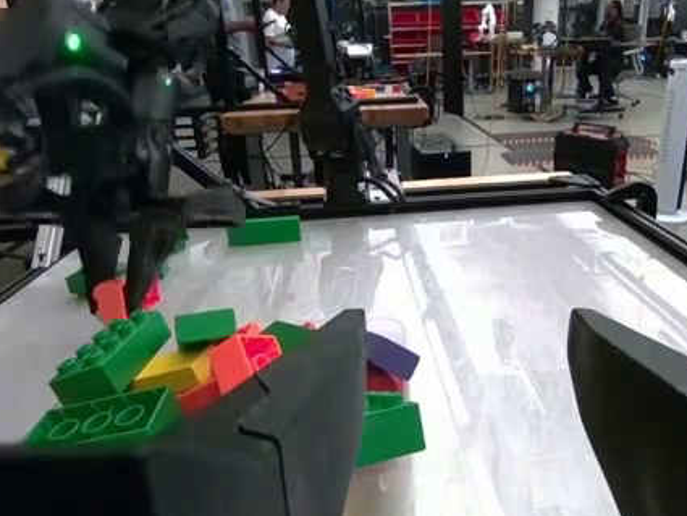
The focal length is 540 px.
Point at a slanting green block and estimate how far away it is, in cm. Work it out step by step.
Location: (272, 230)
Edge pixels: (227, 234), (300, 228)
Size in pixels = √((300 - 227)² + (234 - 228)²) = 73 px
True size ≈ 9.1 cm
Depth = focal length × true size / size in pixels = 540 × 9.1 / 73 = 67.3 cm
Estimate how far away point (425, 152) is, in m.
2.323
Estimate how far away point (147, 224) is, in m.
0.407
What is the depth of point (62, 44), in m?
0.358
